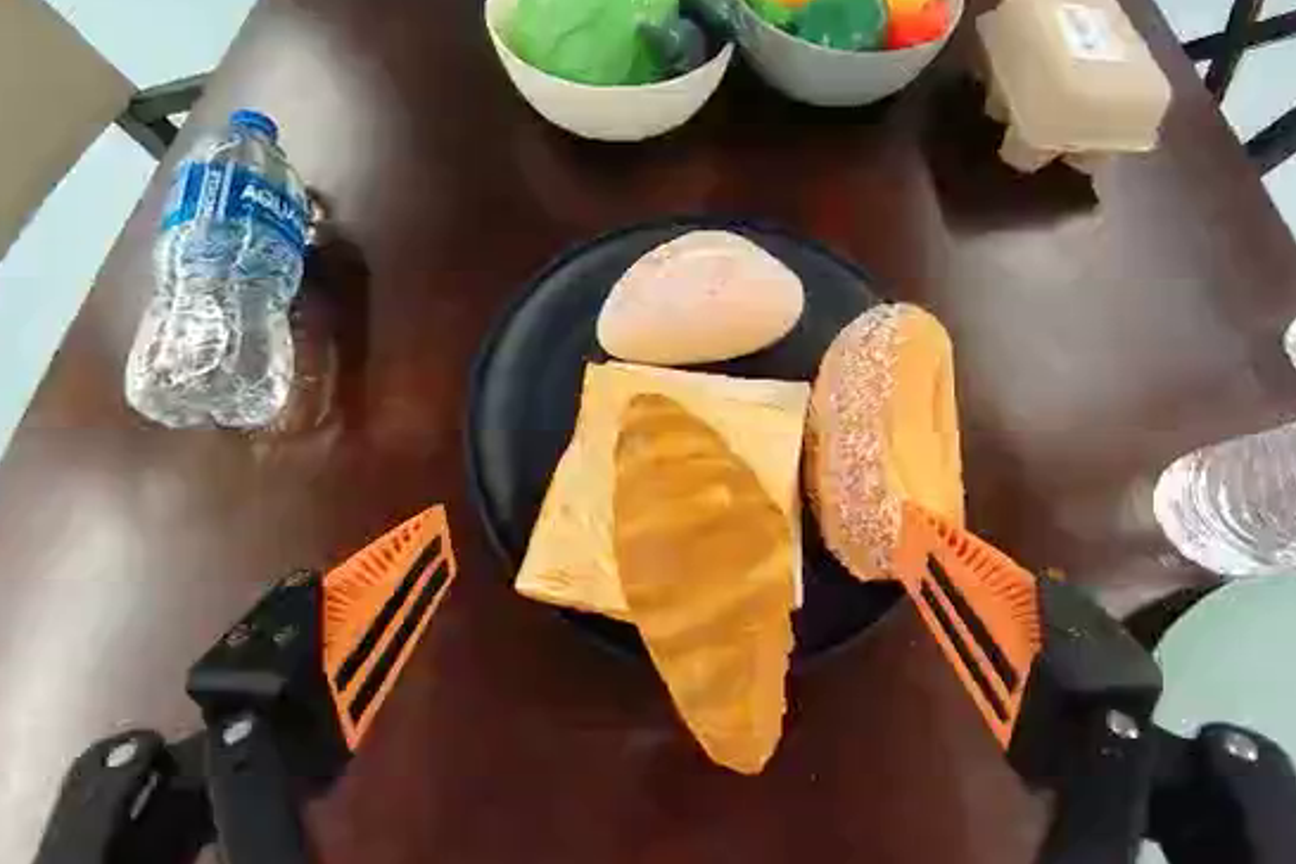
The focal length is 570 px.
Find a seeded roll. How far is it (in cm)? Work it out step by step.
Position in the image: (886, 437)
Opposite edges: (869, 312), (891, 577)
Span in the image = √((891 - 869)² + (577 - 312)²) = 266 px
Actual span ≈ 12.5 cm
Depth = focal length · actual span / span in the image = 570 · 12.5 / 266 = 26.8 cm
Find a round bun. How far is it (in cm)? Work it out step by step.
Position in the image: (699, 297)
Opposite edges: (600, 314), (799, 280)
Span in the image = √((799 - 600)² + (314 - 280)²) = 202 px
Actual span ≈ 10.7 cm
Depth = focal length · actual span / span in the image = 570 · 10.7 / 202 = 30.2 cm
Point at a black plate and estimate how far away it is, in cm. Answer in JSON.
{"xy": [502, 411], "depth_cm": 29.5}
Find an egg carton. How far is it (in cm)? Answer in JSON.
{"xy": [1076, 72], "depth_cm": 36.0}
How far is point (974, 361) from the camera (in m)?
0.335
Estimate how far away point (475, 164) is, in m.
0.381
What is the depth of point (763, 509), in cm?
21.3
